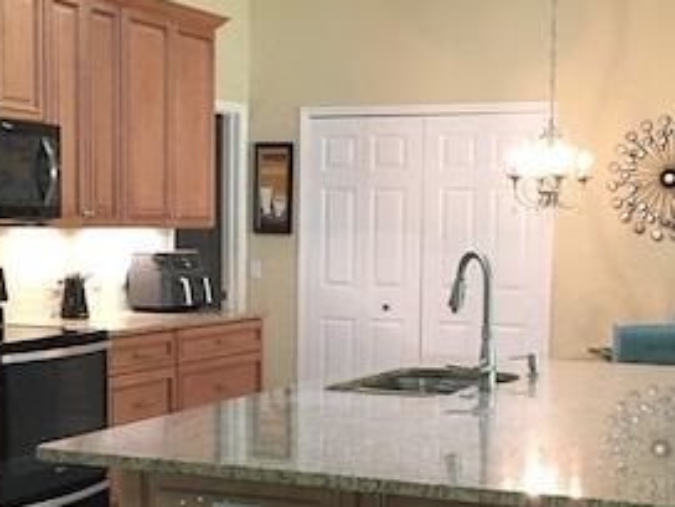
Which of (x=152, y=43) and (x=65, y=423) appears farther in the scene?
(x=152, y=43)

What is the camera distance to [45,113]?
18.2 ft

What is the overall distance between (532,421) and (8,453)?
101 inches

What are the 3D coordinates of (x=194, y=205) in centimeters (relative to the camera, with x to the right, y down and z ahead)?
(-74, -25, 669)

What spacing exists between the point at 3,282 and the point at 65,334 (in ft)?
1.49

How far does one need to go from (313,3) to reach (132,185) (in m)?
2.04

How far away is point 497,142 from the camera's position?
7269 mm

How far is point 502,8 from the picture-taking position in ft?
23.7

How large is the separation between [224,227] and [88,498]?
8.81 ft

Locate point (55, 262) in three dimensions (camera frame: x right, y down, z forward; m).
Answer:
(-1.36, 0.05, 6.23)

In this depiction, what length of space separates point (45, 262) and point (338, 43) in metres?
2.37

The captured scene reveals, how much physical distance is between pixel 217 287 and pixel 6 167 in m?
2.53

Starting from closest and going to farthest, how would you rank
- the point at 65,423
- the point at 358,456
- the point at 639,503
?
the point at 639,503 < the point at 358,456 < the point at 65,423

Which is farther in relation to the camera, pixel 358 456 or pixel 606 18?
pixel 606 18

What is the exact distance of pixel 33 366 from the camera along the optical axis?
5.04m

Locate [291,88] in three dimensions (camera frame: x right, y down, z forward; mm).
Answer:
(-273, -978, 7732)

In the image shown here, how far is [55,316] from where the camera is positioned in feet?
20.3

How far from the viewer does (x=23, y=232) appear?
6007mm

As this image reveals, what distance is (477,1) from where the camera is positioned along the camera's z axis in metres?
7.29

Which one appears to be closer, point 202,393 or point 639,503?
point 639,503

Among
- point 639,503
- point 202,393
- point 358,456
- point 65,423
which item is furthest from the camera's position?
point 202,393

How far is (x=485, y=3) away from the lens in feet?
23.8

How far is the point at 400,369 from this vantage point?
4005 mm
